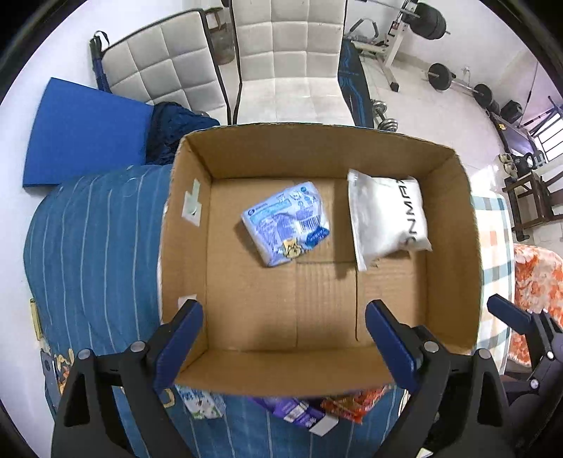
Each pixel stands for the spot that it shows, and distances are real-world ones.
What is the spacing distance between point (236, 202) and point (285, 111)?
537mm

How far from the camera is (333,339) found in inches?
10.89

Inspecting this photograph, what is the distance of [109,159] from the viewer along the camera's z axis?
1.595 ft

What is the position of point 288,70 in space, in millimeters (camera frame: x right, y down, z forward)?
(25, -717, 708)

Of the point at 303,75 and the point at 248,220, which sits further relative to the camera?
the point at 303,75

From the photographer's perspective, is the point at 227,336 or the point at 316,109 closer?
the point at 227,336

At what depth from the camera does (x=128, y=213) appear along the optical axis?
1.101 feet

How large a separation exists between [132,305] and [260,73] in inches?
36.89

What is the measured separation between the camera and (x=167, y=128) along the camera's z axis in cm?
62.2

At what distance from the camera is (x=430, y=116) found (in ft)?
4.080

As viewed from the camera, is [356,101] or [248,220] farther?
[356,101]

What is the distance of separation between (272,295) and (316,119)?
62.8 centimetres

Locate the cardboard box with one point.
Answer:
(454, 226)

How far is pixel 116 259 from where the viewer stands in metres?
0.322

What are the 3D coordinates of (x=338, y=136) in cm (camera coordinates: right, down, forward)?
(6.4, -12.0, 22.5)

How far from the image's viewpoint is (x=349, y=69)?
106.0 centimetres

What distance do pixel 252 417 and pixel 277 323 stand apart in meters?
0.210

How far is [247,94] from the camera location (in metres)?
0.704
